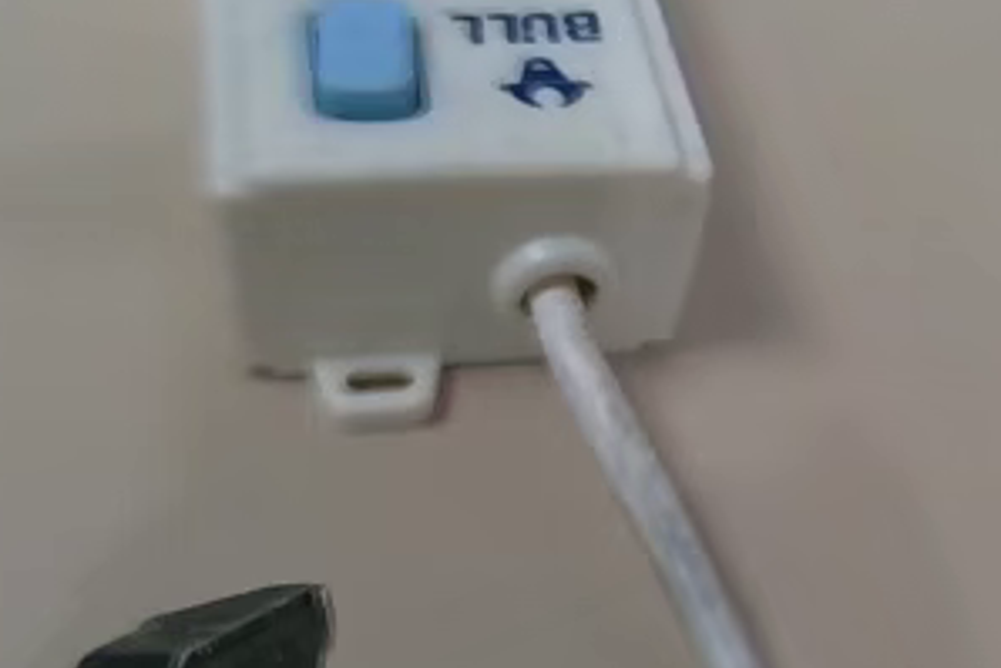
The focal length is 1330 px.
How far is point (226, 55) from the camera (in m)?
0.161
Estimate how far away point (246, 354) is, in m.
0.176
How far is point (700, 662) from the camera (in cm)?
17.1
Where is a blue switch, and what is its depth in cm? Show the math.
Pixel: (361, 55)
Endpoints: (310, 58), (418, 58)
Apparent size = 418 − 310 = 108 px
Actual size ≈ 1.3 cm
Depth = focal length × actual size / apparent size = 1330 × 1.3 / 108 = 16.0 cm
